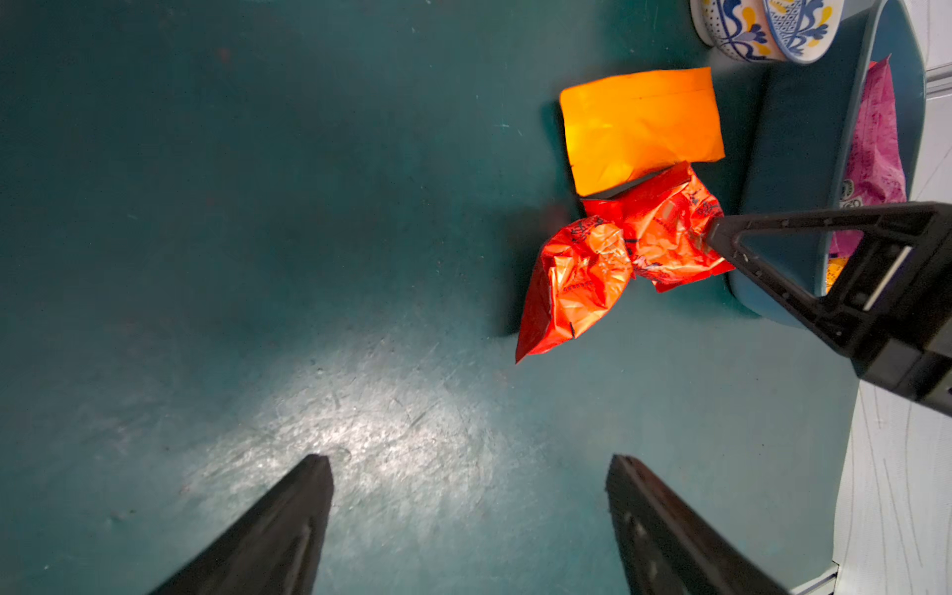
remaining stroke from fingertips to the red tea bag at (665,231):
113 mm.
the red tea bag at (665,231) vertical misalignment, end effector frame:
Up: 33 mm.
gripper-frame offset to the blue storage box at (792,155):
Right: 240 mm, up: 61 mm and forward: 203 mm.
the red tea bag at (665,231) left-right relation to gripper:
Right.
